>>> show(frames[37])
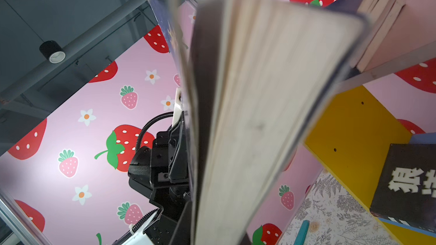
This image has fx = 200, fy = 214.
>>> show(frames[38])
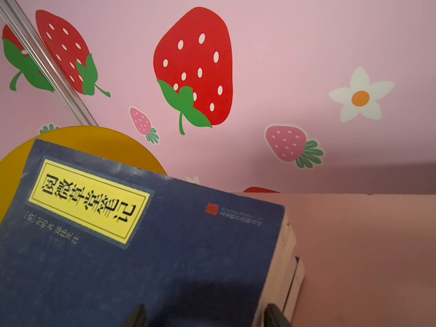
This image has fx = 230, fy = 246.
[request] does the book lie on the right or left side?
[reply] left
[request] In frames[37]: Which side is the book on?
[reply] right
